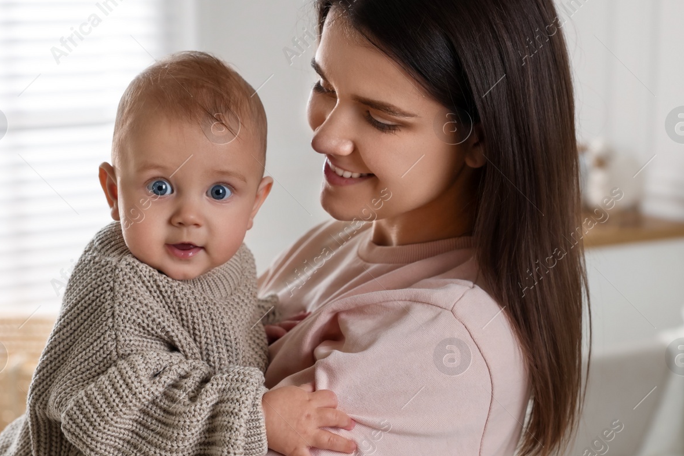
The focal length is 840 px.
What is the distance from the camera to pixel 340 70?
106cm

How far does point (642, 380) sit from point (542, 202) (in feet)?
4.77

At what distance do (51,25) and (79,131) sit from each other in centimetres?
41

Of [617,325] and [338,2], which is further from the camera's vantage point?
[617,325]

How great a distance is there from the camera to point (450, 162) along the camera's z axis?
1.10 metres

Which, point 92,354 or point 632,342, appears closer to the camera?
point 92,354

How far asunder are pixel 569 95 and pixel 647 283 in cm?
186

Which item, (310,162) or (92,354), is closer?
(92,354)

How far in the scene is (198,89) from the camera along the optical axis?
1004 mm

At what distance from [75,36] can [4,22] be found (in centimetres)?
25

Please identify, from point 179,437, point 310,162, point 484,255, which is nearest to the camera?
point 179,437

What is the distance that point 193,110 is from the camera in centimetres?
99

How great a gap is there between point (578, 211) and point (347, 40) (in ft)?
1.30

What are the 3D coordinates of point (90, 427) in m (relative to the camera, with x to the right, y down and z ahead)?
(-0.27, 0.22, 0.92)

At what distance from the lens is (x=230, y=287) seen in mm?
1102

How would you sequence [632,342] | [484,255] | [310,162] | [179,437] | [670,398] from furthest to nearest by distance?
[310,162] → [632,342] → [670,398] → [484,255] → [179,437]

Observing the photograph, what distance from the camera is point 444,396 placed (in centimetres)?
95

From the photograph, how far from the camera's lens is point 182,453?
92 centimetres

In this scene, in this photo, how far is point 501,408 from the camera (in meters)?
1.03

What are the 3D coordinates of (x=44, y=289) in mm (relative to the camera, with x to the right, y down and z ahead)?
(-1164, 243, 3298)

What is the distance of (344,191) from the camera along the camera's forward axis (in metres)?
1.11

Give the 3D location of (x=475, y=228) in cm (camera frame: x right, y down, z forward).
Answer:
(17, 0, 110)

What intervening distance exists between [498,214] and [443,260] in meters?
0.10
